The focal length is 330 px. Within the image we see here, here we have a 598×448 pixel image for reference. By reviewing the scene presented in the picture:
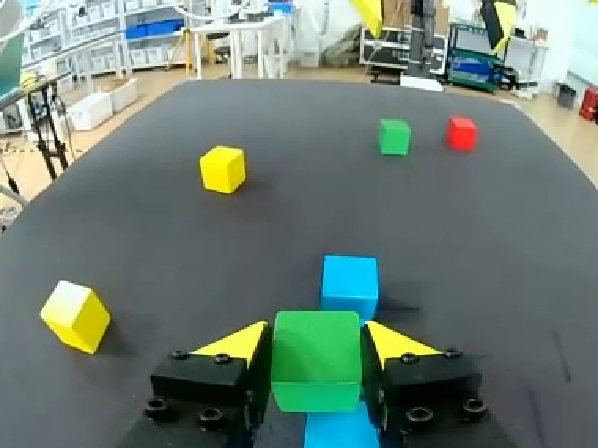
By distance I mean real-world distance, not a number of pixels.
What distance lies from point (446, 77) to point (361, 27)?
3.827 feet

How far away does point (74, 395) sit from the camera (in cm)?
14.2

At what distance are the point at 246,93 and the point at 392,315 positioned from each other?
45.1 cm

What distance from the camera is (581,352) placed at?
14.7 cm

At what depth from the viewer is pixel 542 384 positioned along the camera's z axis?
0.455 ft

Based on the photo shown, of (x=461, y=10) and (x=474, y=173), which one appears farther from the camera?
(x=461, y=10)

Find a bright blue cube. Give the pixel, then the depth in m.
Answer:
(350, 282), 0.177 m

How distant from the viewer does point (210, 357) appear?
0.080m

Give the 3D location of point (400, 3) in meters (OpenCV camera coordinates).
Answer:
(1.074, -2.420, 2.949)

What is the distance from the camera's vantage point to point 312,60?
3.732 m

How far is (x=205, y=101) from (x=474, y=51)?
13.315ft

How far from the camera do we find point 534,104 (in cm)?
297.2

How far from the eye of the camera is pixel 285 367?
96mm

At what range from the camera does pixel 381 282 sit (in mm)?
213

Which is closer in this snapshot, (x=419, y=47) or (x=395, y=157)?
(x=395, y=157)

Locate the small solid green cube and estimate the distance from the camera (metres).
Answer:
(315, 367), 0.096 metres

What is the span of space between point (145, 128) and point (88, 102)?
8.860 ft

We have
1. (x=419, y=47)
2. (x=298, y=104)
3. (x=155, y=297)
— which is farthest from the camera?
(x=419, y=47)

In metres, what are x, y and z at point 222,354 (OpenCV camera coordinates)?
(-0.020, 0.034, 0.082)
